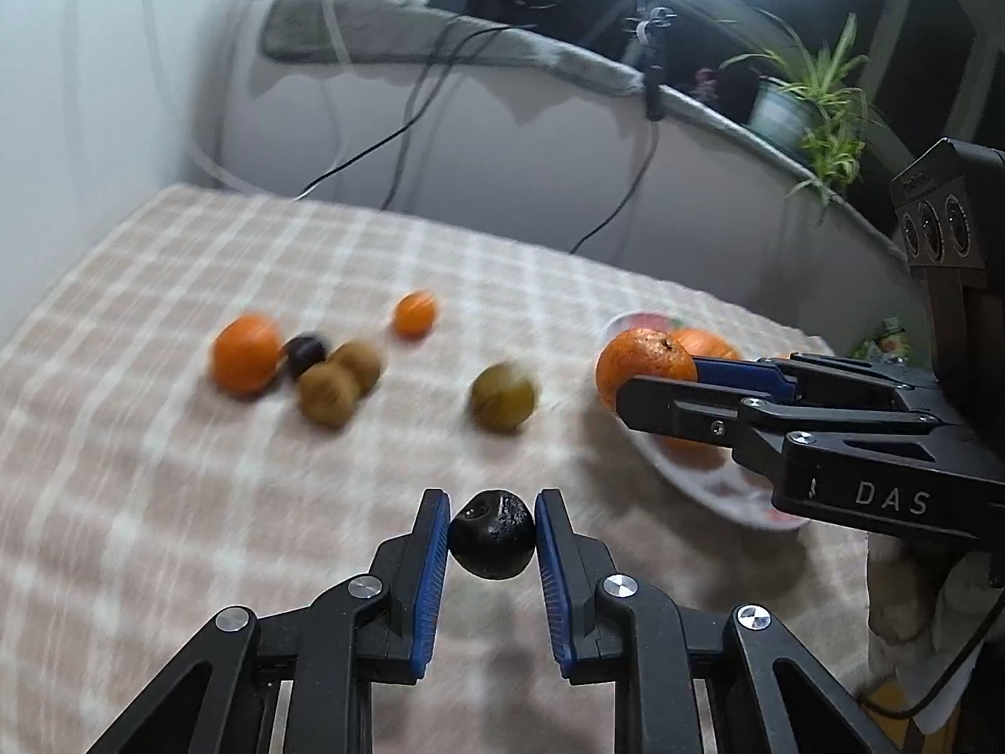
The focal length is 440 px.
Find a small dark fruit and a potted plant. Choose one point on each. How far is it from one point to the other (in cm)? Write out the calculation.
Small dark fruit: at (492, 536), depth ≈ 11.0 cm
Potted plant: at (804, 105), depth ≈ 43.2 cm
Gap in the image plane ≈ 65.1 cm
Depth gap = 43.2 - 11.0 = 32.2 cm
Total distance = √(gap in the image plane² + depth gap²) = √(65.1² + 32.2²) = 72.6 cm
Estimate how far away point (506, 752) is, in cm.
11.5
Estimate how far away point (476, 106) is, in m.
0.43
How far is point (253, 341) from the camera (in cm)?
18.1
